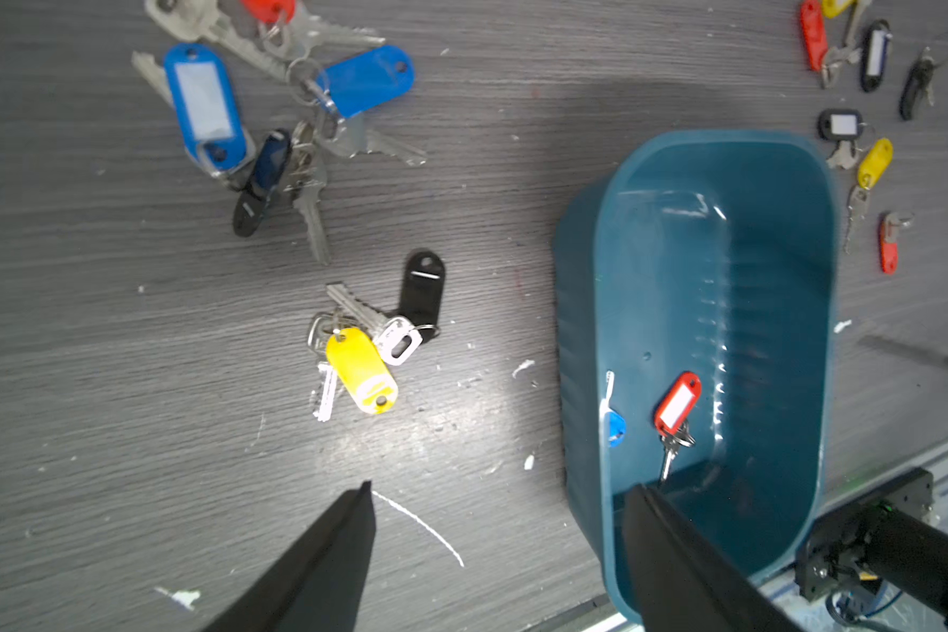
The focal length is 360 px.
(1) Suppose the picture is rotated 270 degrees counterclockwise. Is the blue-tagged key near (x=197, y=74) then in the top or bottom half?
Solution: top
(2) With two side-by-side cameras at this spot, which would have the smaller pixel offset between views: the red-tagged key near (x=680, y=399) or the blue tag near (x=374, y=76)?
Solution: the red-tagged key
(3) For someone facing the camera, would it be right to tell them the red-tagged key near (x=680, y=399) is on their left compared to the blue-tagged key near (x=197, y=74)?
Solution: yes
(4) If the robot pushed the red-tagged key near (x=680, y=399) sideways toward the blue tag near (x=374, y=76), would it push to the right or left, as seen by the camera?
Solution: left
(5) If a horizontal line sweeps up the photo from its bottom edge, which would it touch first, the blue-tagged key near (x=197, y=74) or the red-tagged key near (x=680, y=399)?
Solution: the red-tagged key
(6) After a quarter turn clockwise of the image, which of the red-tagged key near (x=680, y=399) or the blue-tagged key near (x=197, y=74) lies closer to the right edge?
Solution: the blue-tagged key
